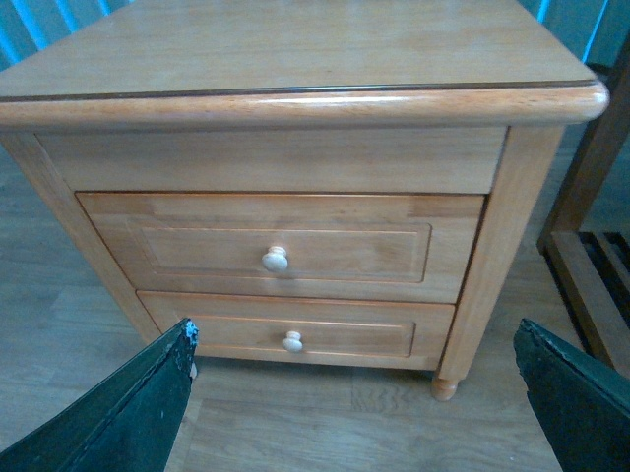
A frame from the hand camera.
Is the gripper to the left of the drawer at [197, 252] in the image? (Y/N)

N.

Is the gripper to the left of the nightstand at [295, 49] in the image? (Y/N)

N.

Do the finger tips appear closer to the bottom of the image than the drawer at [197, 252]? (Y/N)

Y.

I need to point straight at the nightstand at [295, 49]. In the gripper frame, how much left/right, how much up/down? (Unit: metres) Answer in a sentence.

To center the nightstand at [295, 49] on the tool axis, the gripper moves 0.026 m to the left and 0.045 m up.

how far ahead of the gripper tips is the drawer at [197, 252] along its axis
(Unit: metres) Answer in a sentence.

The axial distance from the jaws to the drawer at [197, 252] is 0.269 m.

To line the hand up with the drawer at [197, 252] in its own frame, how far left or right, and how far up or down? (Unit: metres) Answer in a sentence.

The sideways and vertical offset from the gripper's axis to the drawer at [197, 252] is 0.131 m to the left and 0.144 m down.

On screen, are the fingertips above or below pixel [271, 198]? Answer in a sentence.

The fingertips appear below pixel [271, 198] in the picture.

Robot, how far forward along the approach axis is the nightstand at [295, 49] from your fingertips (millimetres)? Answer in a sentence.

The approach-axis offset between the TCP and the nightstand at [295, 49] is 291 mm.

